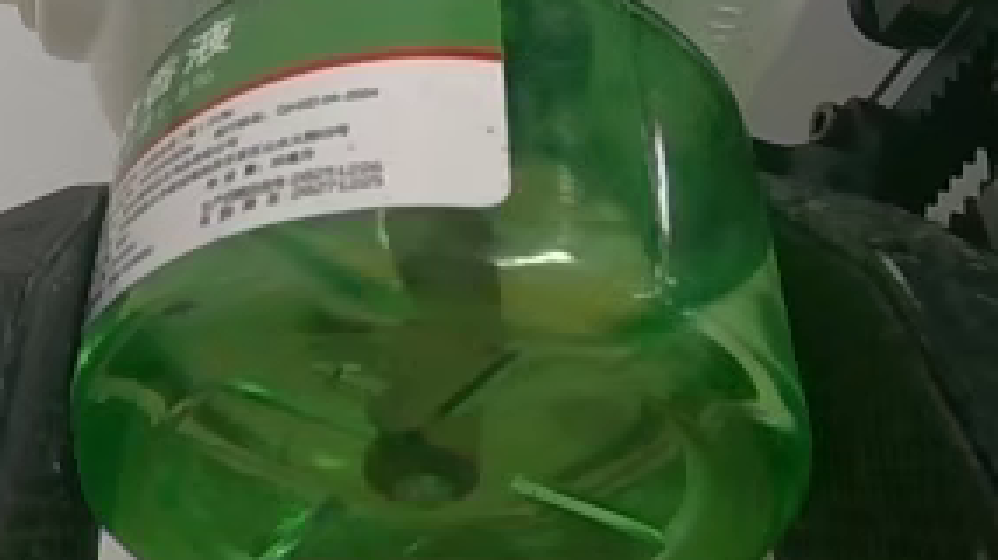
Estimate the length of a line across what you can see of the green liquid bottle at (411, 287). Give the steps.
Physical size ≈ 3.7 cm
Opposite edges: (96, 287), (779, 287)
Apparent size = 779 - 96 = 683 px
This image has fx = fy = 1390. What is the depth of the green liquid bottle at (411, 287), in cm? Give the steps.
Depth = focal length · physical size / apparent size = 1390 · 3.7 / 683 = 7.5 cm
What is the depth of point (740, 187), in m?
0.079
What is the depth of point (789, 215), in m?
0.082
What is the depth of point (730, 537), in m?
0.077
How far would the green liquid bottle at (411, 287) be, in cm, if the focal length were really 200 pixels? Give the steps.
Depth = focal length · physical size / apparent size = 200 · 3.7 / 683 = 1.1 cm
